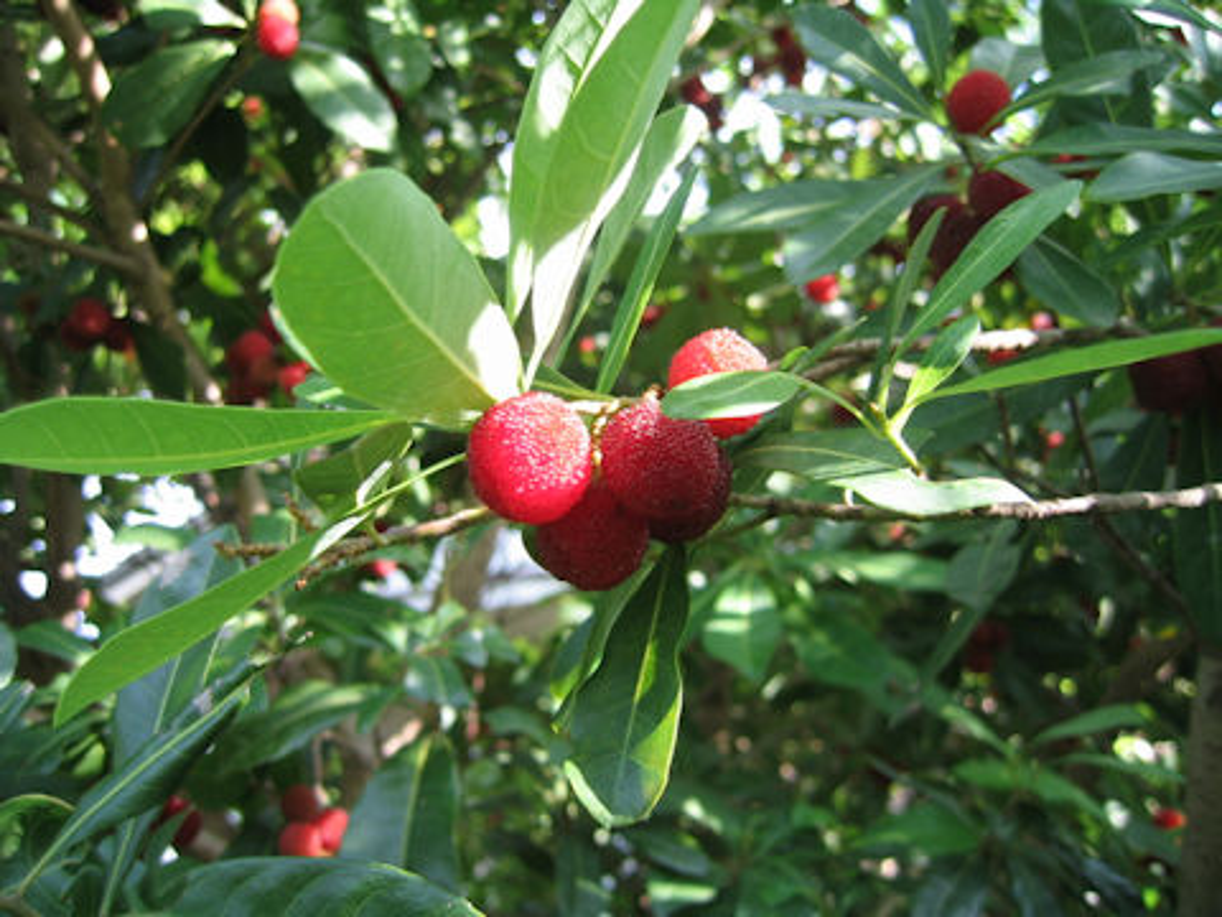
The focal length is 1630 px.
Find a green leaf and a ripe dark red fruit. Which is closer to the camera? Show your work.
Green leaf: pixel (184, 625), depth ≈ 23.4 cm
Ripe dark red fruit: pixel (663, 464), depth ≈ 26.1 cm
Compare the depths: 23.4 < 26.1
Answer: green leaf
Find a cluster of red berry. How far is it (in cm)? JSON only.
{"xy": [609, 469], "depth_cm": 27.0}
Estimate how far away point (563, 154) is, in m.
0.251
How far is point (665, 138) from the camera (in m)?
0.285
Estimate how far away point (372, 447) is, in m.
0.267
